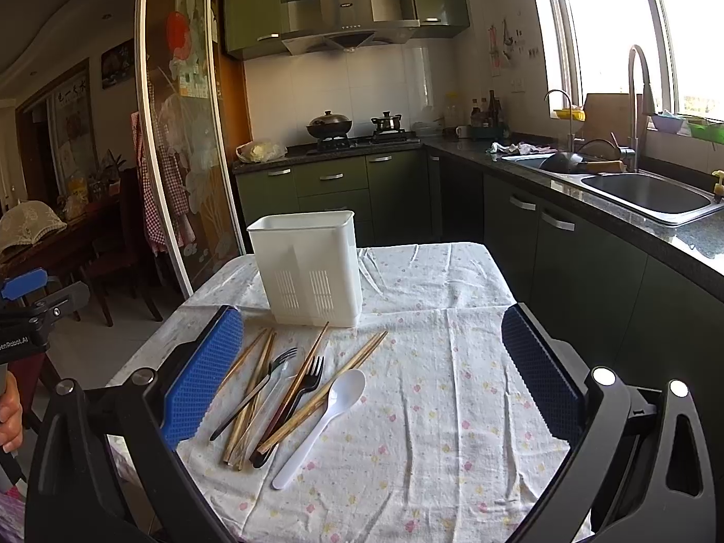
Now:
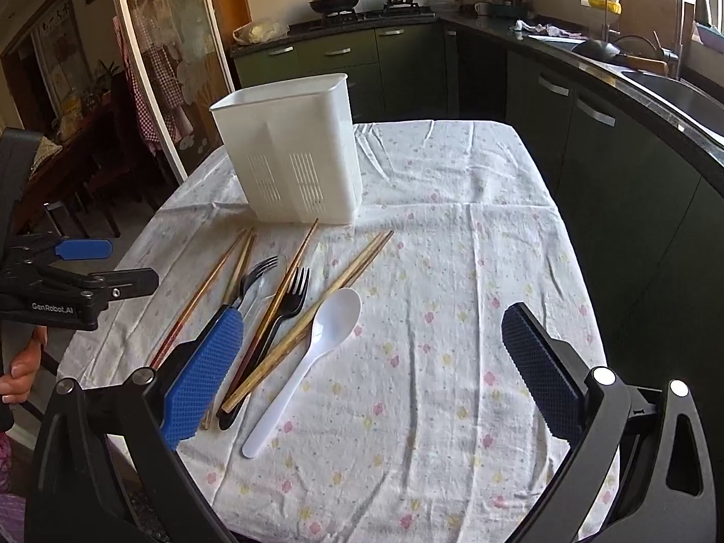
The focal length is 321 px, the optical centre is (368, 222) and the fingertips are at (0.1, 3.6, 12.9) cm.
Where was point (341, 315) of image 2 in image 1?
[350, 388]
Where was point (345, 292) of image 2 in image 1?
[353, 372]
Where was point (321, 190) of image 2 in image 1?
[332, 300]
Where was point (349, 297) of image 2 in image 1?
[356, 376]
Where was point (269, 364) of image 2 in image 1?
[294, 422]
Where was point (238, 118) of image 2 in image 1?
[270, 240]
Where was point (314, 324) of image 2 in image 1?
[329, 394]
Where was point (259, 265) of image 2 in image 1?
[281, 354]
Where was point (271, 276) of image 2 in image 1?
[292, 363]
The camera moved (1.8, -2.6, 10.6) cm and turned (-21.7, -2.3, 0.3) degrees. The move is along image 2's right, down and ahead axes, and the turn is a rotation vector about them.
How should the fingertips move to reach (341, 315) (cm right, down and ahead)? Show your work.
In image 1: (350, 388)
Lens distortion: too large to triangulate
Depth: about 26.7 cm
Right of the camera: about -2.3 cm
Down from the camera: about 8.0 cm
From the fingertips = (right, down, depth) - fingertips = (-2.3, 8.0, 26.7) - (0.1, 3.6, 12.9) = (-2.4, 4.4, 13.8) cm
Between the fingers? no
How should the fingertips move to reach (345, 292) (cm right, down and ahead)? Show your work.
In image 1: (353, 372)
Lens distortion: too large to triangulate
Depth: about 27.6 cm
Right of the camera = (x - centre x) * depth / focal length = (345 - 368) * 27.6 / 321 = -2.0 cm
Down from the camera = (y - centre y) * depth / focal length = (292 - 222) * 27.6 / 321 = 6.0 cm
From the fingertips = (right, down, depth) - fingertips = (-2.0, 6.0, 27.6) - (0.1, 3.6, 12.9) = (-2.1, 2.4, 14.7) cm
Between the fingers? no
